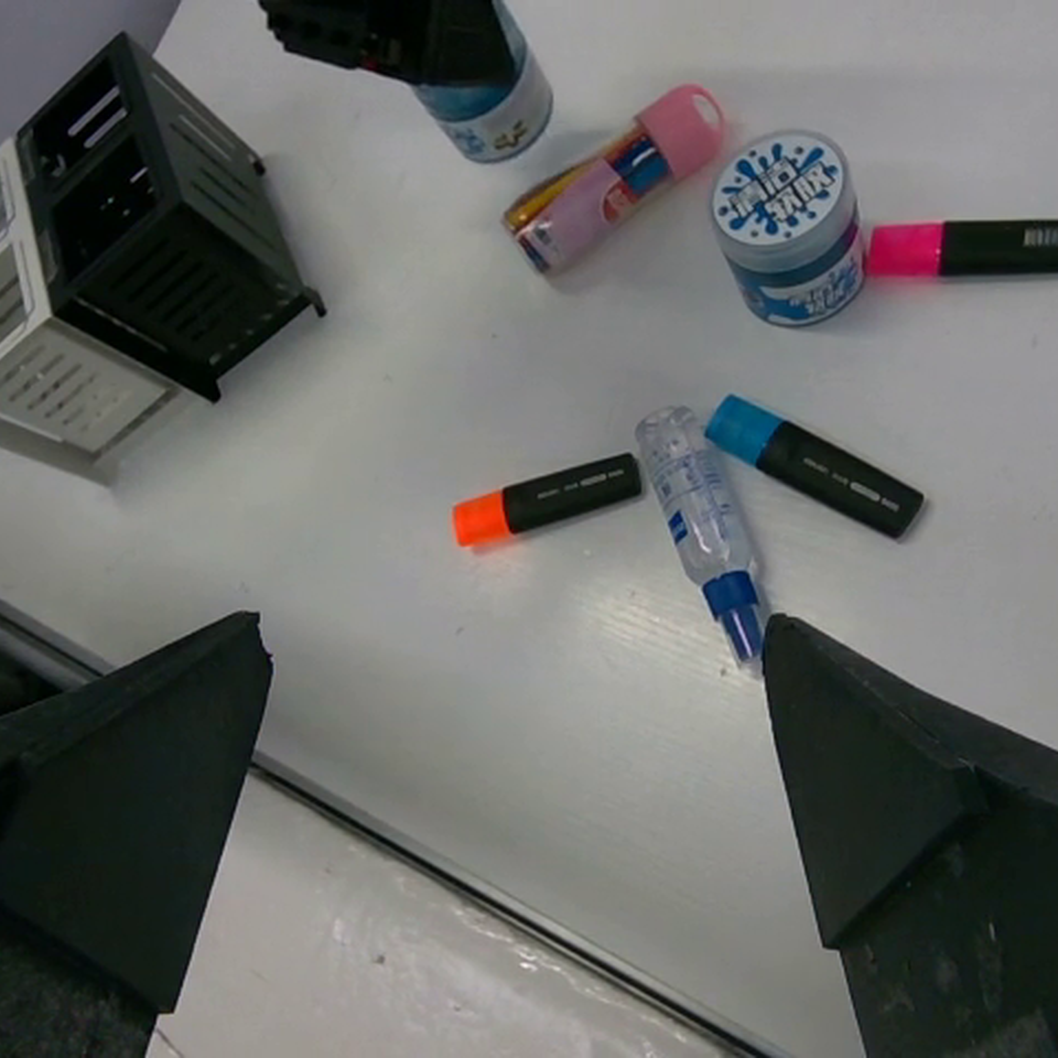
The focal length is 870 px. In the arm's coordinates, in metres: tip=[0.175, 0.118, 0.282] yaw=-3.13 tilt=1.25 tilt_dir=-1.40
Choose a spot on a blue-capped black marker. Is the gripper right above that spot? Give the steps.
Blue-capped black marker: pixel (754, 435)
Where the gripper would land: (806, 756)
Offset right in the image ≈ -0.006 m
Offset up in the image ≈ 0.147 m
Image right, in the arm's axes = (cos(yaw), sin(yaw)) = (cos(-3.13), sin(-3.13)) = (-1.000, -0.012)
Image up, in the arm's axes = (-sin(yaw), cos(yaw)) = (0.012, -1.000)
Move = offset right × image right + offset up × image up = -0.006 × (-1.000, -0.012) + 0.147 × (0.012, -1.000) = (0.008, -0.147) m
New position = tip + move = (0.175, 0.118) + (0.008, -0.147) = (0.183, -0.029) m
Length of the move = √(0.008² + (-0.147)²) = 0.147 m
Lined up (within 0.02 m)? 0.147 ≥ 0.02, so no
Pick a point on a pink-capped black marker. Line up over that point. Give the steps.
Pink-capped black marker: pixel (959, 247)
Where the gripper would land: (806, 756)
Offset right in the image ≈ 0.096 m
Offset up in the image ≈ 0.223 m
Image right, in the arm's axes = (cos(yaw), sin(yaw)) = (cos(-3.13), sin(-3.13)) = (-1.000, -0.012)
Image up, in the arm's axes = (-sin(yaw), cos(yaw)) = (0.012, -1.000)
Move = offset right × image right + offset up × image up = 0.096 × (-1.000, -0.012) + 0.223 × (0.012, -1.000) = (-0.093, -0.224) m
New position = tip + move = (0.175, 0.118) + (-0.093, -0.224) = (0.082, -0.106) m
Length of the move = √((-0.093)² + (-0.224)²) = 0.243 m
Lined up before moving (within 0.02 m)? 0.243 ≥ 0.02, so no
